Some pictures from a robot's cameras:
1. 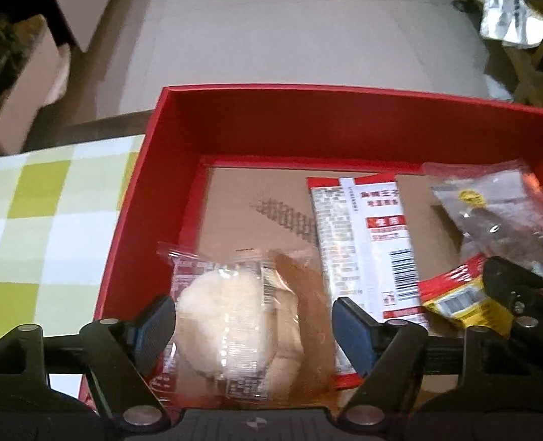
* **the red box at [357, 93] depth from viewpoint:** 0.205 meters.
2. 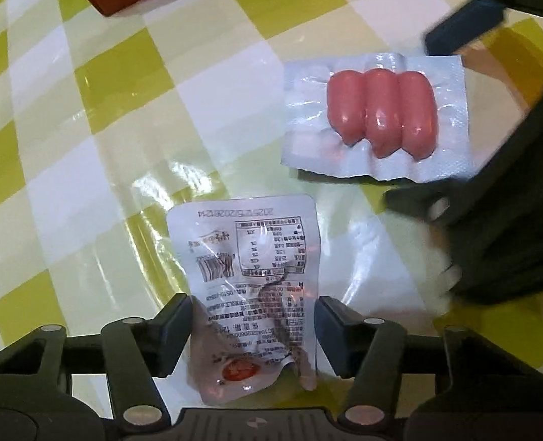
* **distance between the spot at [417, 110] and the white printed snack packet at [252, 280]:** 0.100 meters.
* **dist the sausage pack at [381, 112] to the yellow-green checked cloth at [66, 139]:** 0.171 meters.
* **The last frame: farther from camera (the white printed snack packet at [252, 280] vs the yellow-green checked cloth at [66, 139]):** The yellow-green checked cloth.
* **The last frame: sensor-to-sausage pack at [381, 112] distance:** 0.151 meters.
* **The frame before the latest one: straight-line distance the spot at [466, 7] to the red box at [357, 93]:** 0.917 meters.
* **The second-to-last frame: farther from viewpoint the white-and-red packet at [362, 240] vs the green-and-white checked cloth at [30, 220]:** The green-and-white checked cloth.
